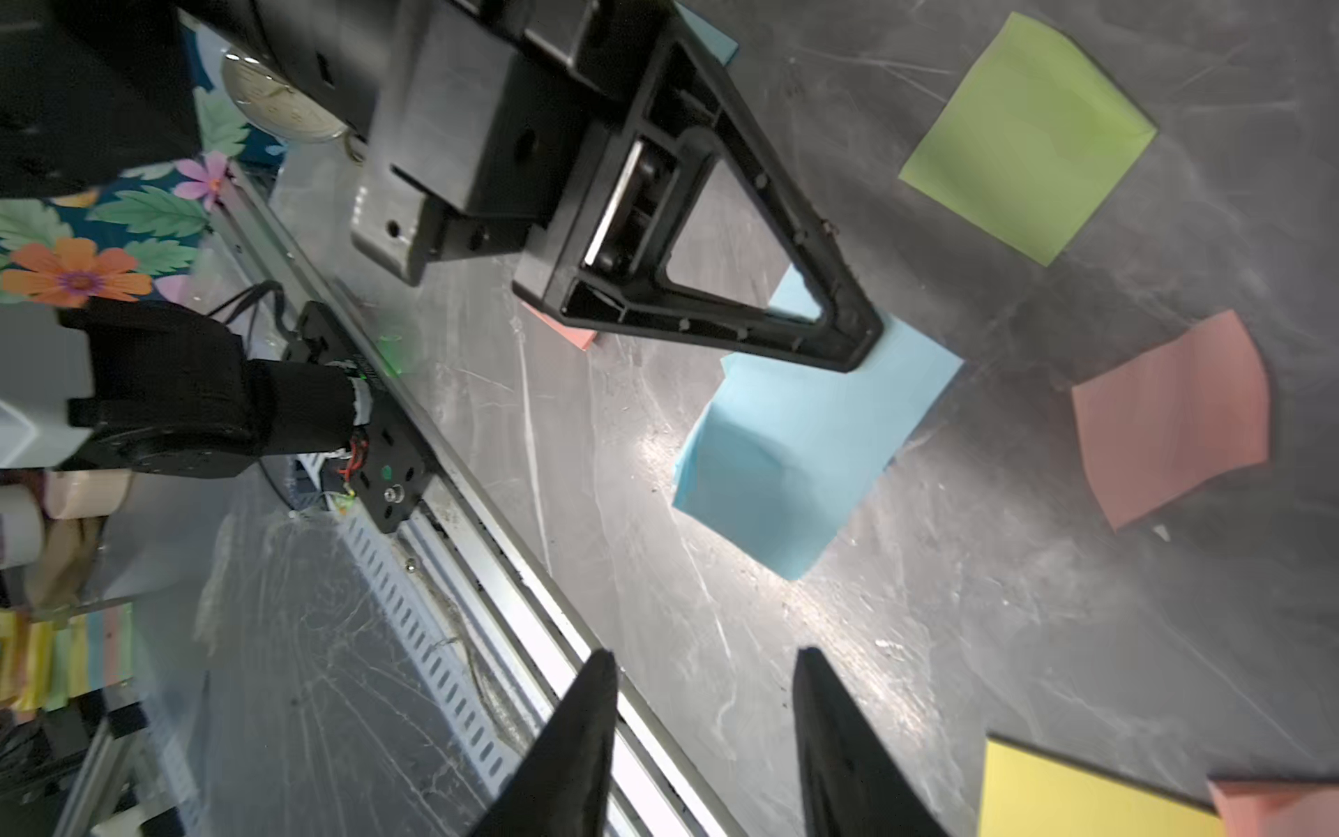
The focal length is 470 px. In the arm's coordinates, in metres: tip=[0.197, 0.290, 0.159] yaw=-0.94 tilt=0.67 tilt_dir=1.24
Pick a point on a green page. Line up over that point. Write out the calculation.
Green page: pixel (1034, 141)
Spot straight below the gripper: (820, 541)
Gap right in the picture ~ 0.093 m
Gap up in the picture ~ 0.164 m
Picture right, in the arm's axes = (cos(yaw), sin(yaw)) = (cos(-0.94), sin(-0.94)) = (0.590, -0.808)
Picture up, in the arm's axes = (-sin(yaw), cos(yaw)) = (0.808, 0.590)
Move = gap right * picture right + gap up * picture up = 0.093 * (0.590, -0.808) + 0.164 * (0.808, 0.590) = (0.187, 0.022) m
New position = tip + move = (0.197, 0.290) + (0.187, 0.022) = (0.384, 0.312) m
Distance to move = sqrt(0.187**2 + 0.022**2) = 0.188 m
Lined up to begin with (within 0.02 m)? 0.188 >= 0.02, so no
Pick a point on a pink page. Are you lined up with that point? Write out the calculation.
Pink page: pixel (1174, 413)
Spot straight below the gripper: (820, 541)
Gap right in the picture ~ 0.133 m
Gap up in the picture ~ 0.055 m
Picture right, in the arm's axes = (cos(yaw), sin(yaw)) = (cos(-0.94), sin(-0.94)) = (0.590, -0.808)
Picture up, in the arm's axes = (-sin(yaw), cos(yaw)) = (0.808, 0.590)
Move = gap right * picture right + gap up * picture up = 0.133 * (0.590, -0.808) + 0.055 * (0.808, 0.590) = (0.123, -0.075) m
New position = tip + move = (0.197, 0.290) + (0.123, -0.075) = (0.320, 0.215) m
Distance to move = sqrt(0.123**2 + (-0.075)**2) = 0.144 m
Lined up (within 0.02 m)? 0.144 >= 0.02, so no
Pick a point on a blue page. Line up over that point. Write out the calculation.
Blue page: pixel (797, 437)
Spot straight below the gripper: (820, 541)
Gap right in the picture ~ 0.013 m, after correcting for the viewing angle (in raw pixels, the point is left of the landing spot)
Gap up in the picture ~ 0.045 m
Picture right, in the arm's axes = (cos(yaw), sin(yaw)) = (cos(-0.94), sin(-0.94)) = (0.590, -0.808)
Picture up, in the arm's axes = (-sin(yaw), cos(yaw)) = (0.808, 0.590)
Move = gap right * picture right + gap up * picture up = 0.013 * (0.590, -0.808) + 0.045 * (0.808, 0.590) = (0.044, 0.016) m
New position = tip + move = (0.197, 0.290) + (0.044, 0.016) = (0.241, 0.306) m
Distance to move = sqrt(0.044**2 + 0.016**2) = 0.047 m
Lined up to begin with (within 0.02 m)? 0.047 >= 0.02, so no
